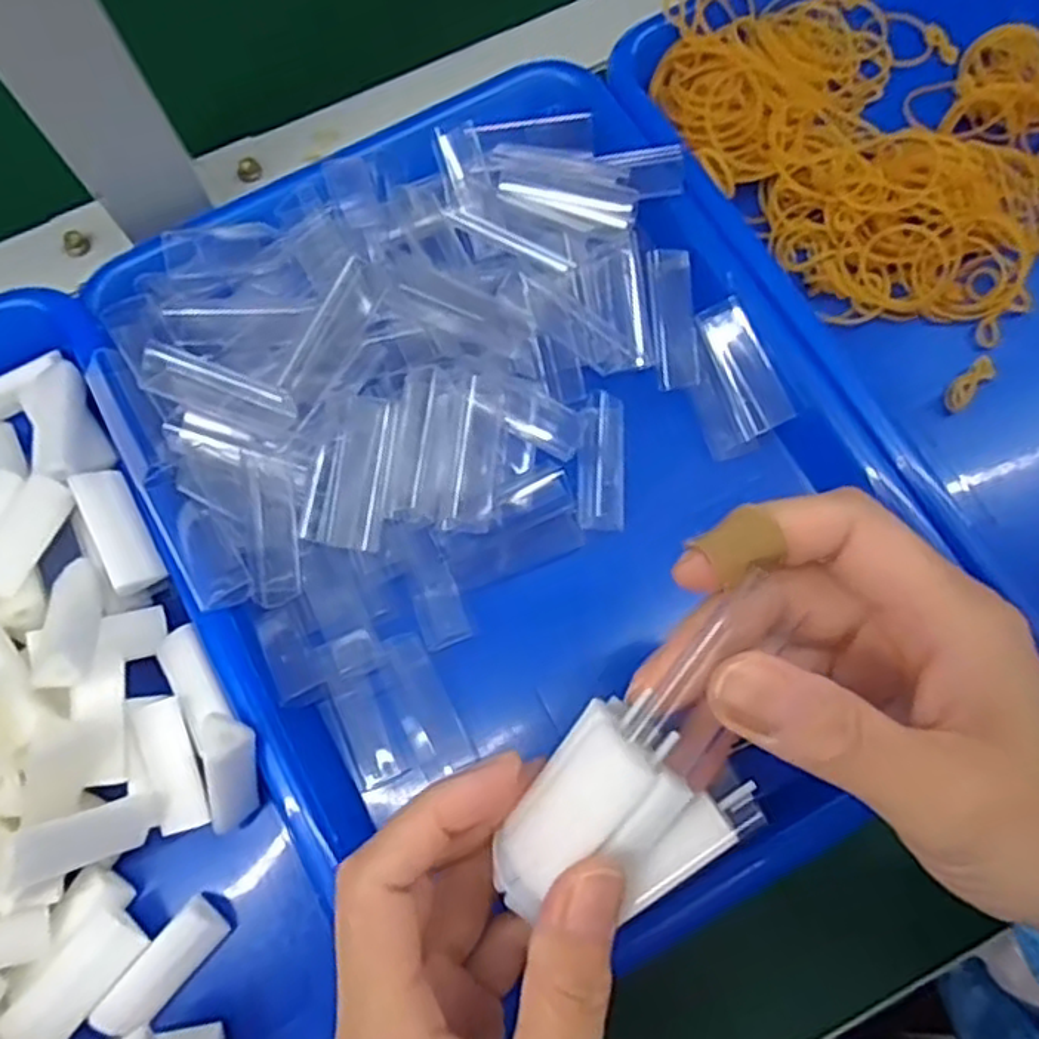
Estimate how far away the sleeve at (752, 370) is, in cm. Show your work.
Edge pixels: (715, 308), (773, 429)
True span ≈ 5.4 cm
Span in the image = √((773 - 715)² + (429 - 308)²) = 134 px
Focal length ≈ 850 px
Depth = focal length · true span / span in the image = 850 · 5.4 / 134 = 34.3 cm
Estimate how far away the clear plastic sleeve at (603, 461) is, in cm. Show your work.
Edge pixels: (601, 391), (601, 532)
True span ≈ 5.6 cm
Span in the image = 532 - 391 = 141 px
Depth = focal length · true span / span in the image = 850 · 5.6 / 141 = 33.8 cm
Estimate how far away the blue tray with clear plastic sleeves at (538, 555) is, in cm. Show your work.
Edge pixels: (301, 173), (672, 944)
True span ≈ 33.5 cm
Span in the image = √((672 - 301)² + (944 - 173)²) = 856 px
Depth = focal length · true span / span in the image = 850 · 33.5 / 856 = 33.3 cm
